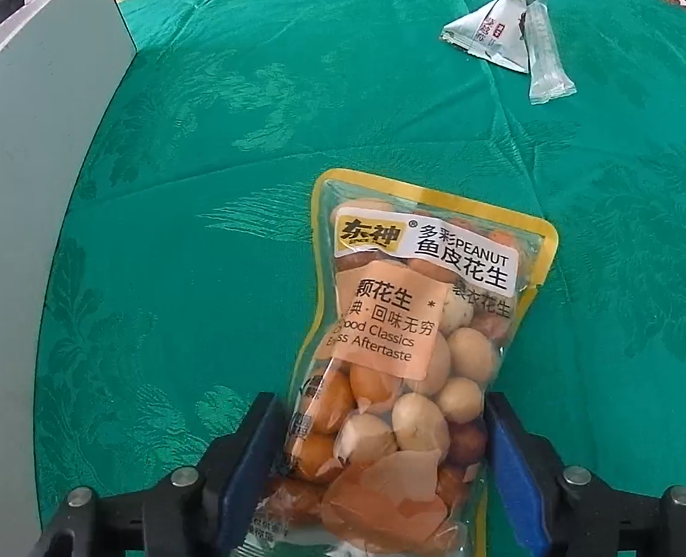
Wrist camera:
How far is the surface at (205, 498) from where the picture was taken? 6.8 centimetres
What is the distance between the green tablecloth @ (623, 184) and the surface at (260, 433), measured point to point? 19.6 centimetres
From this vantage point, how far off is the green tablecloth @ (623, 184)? 15.3 centimetres
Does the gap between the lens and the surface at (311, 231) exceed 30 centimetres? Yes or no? no
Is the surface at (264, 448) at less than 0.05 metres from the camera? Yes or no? no
